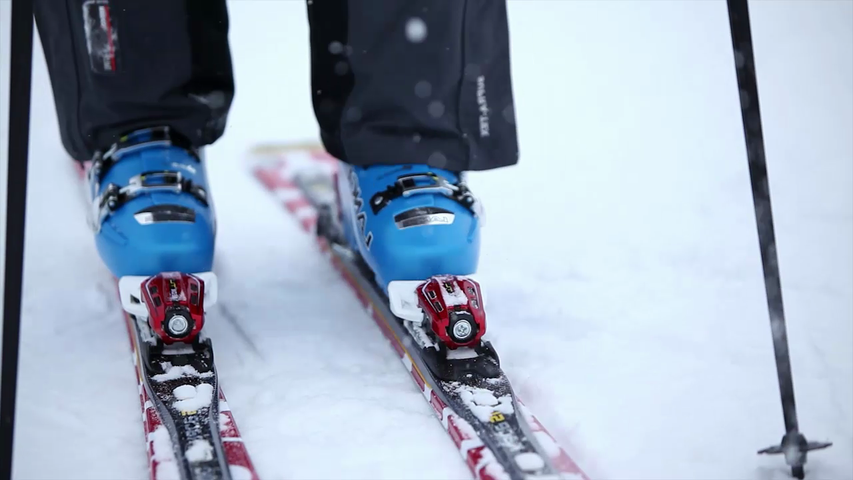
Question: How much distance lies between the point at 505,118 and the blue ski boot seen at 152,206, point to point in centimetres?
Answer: 35.1

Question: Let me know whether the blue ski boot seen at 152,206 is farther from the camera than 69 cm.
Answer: Yes

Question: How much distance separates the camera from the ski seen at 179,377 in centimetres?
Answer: 105.5

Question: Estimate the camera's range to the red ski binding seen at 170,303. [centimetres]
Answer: 107.3

